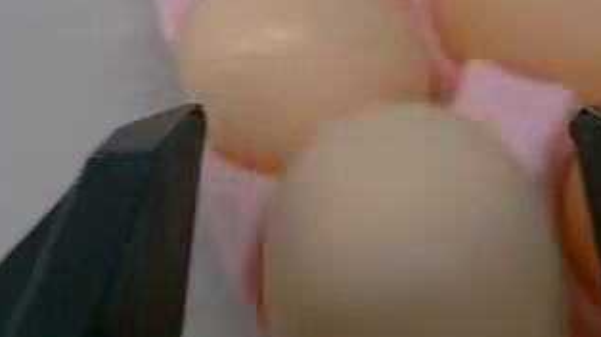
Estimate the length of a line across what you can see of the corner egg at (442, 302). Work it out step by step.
Real size ~ 3.6 cm
Edges: (265, 302), (567, 302)
Size in pixels = 567 - 265 = 302 px
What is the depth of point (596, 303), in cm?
9.9
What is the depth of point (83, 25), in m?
0.166
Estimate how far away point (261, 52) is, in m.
0.108
